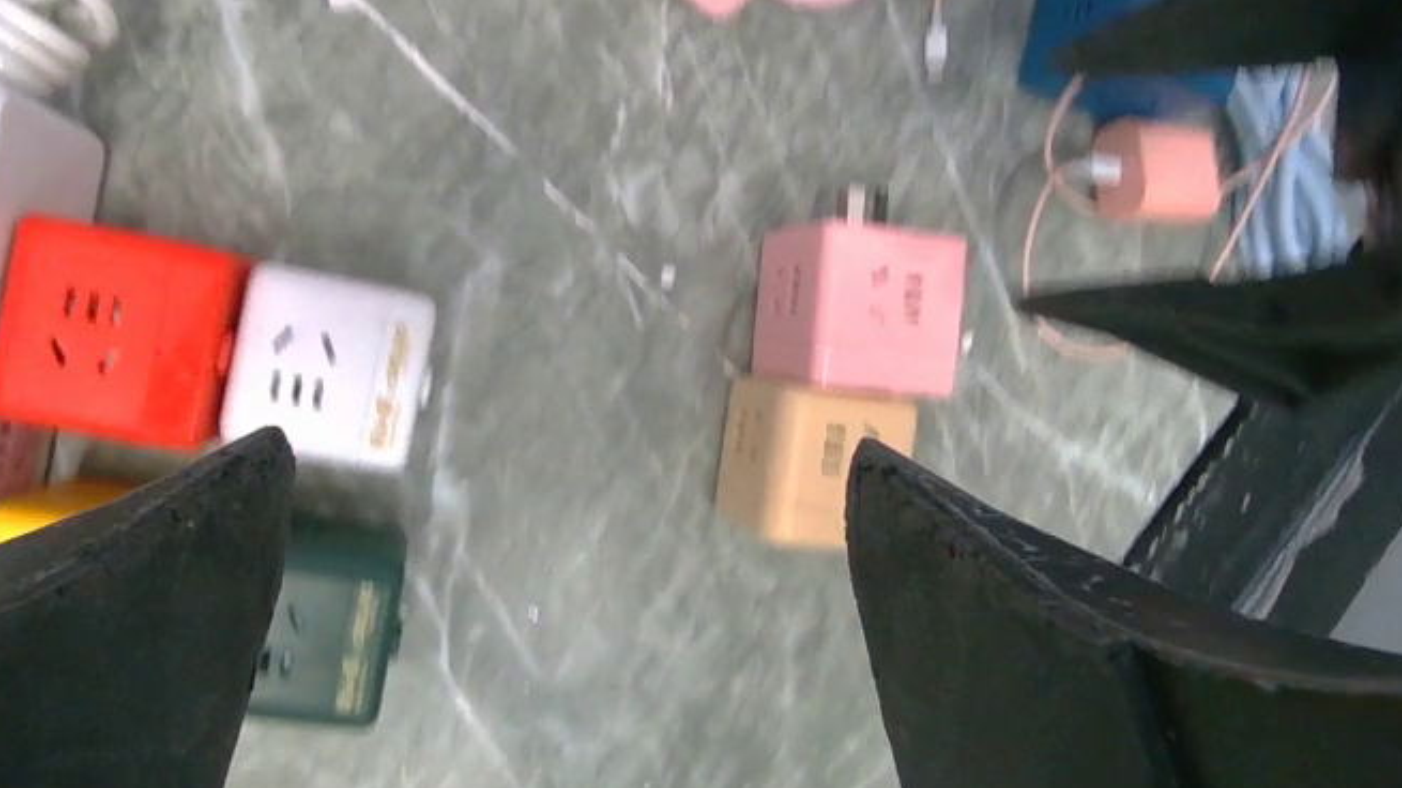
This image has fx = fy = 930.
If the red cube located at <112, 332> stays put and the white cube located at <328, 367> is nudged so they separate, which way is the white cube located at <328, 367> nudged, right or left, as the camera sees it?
right

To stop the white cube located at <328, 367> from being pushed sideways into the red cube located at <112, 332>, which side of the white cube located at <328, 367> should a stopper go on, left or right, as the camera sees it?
left

